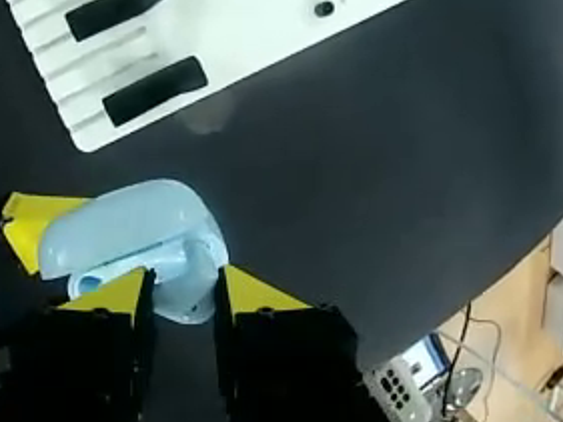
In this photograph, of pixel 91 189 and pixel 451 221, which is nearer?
pixel 91 189

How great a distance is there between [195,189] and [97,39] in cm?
12.6

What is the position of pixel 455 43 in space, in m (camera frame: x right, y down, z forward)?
(0.158, -0.136, 0.327)

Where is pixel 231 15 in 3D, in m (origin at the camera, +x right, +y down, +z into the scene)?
(-0.031, -0.131, 0.262)

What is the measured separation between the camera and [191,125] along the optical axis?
285 millimetres

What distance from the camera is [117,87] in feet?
0.838

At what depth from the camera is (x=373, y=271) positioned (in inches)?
14.83

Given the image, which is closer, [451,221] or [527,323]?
[451,221]

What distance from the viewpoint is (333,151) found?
32.4 centimetres

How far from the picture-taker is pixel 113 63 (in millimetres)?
249

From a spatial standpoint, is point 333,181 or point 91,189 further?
point 333,181

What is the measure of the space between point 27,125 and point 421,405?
56.0 cm

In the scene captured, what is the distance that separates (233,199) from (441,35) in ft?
0.724

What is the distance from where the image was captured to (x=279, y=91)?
0.968 ft

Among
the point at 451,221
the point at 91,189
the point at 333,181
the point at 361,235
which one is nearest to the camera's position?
the point at 91,189

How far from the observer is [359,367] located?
0.417 m

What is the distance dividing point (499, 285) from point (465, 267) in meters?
1.239

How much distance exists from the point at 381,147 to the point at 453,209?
109 millimetres

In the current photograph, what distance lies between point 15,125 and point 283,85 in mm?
194

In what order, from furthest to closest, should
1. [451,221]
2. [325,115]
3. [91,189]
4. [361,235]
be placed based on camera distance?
[451,221] > [361,235] > [325,115] > [91,189]

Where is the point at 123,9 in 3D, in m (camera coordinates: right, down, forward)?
(-0.095, -0.122, 0.224)

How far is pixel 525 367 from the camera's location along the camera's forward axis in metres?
1.787

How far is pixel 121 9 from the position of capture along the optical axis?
0.223m
